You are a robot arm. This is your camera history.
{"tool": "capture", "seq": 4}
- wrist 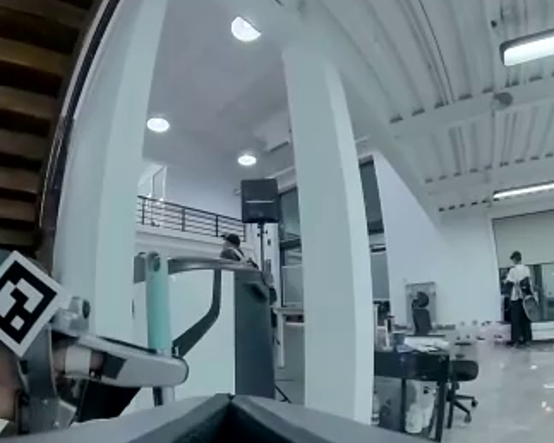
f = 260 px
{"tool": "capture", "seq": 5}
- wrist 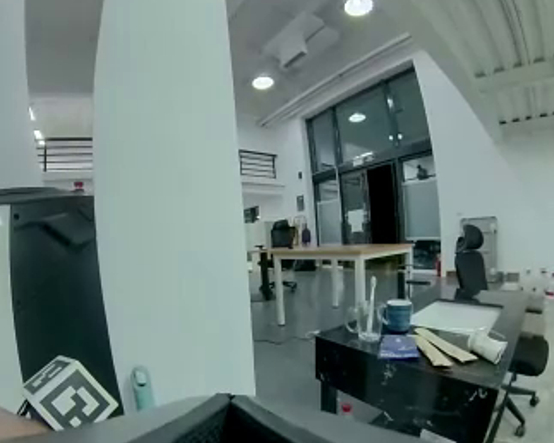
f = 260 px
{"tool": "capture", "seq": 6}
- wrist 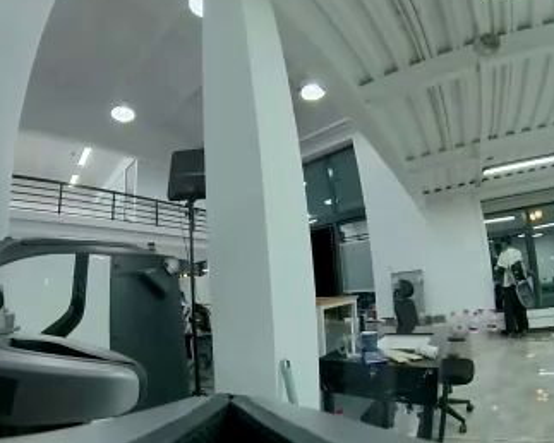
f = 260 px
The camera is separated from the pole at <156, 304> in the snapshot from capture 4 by 0.22 meters.
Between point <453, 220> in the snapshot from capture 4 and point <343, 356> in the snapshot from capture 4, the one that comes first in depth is point <343, 356> in the snapshot from capture 4.
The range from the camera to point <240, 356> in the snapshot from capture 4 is 1.02 meters.
